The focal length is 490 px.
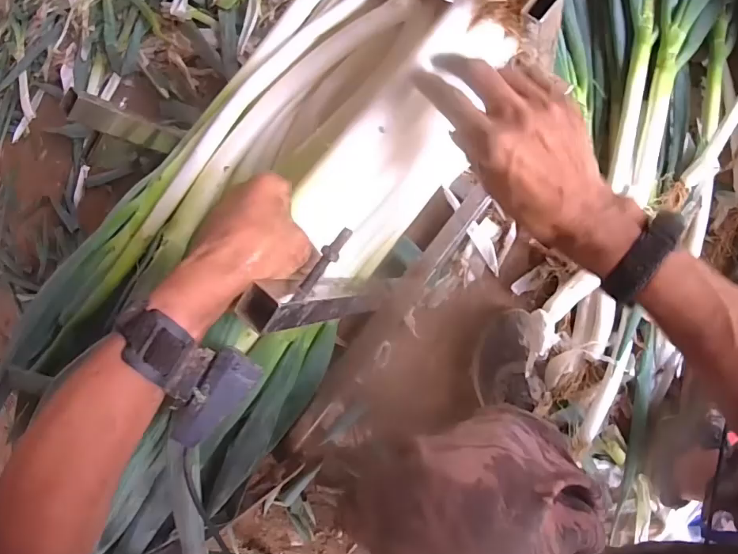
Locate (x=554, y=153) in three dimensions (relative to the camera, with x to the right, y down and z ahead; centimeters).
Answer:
(11.6, -7.7, 28.3)

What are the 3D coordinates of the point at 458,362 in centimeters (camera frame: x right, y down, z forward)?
(13.0, 12.5, 69.3)

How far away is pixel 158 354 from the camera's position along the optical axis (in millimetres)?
252

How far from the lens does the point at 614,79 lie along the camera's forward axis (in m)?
0.602

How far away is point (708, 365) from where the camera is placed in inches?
9.71

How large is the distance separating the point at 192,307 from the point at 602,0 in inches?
29.03

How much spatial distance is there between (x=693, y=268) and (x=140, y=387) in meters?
0.339

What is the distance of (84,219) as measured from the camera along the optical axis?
94.2 centimetres

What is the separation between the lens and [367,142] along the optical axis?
1.181 ft

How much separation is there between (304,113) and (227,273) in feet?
0.904

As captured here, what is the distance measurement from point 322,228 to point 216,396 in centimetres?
15.8

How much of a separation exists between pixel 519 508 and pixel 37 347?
54.2 cm

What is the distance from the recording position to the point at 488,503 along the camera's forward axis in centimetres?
21.7

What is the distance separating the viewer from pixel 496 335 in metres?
0.661

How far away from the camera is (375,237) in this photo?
47.5 centimetres

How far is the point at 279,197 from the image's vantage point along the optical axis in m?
0.336

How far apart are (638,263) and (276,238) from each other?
9.11 inches

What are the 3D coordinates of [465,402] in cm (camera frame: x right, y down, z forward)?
(13.8, 18.5, 68.5)
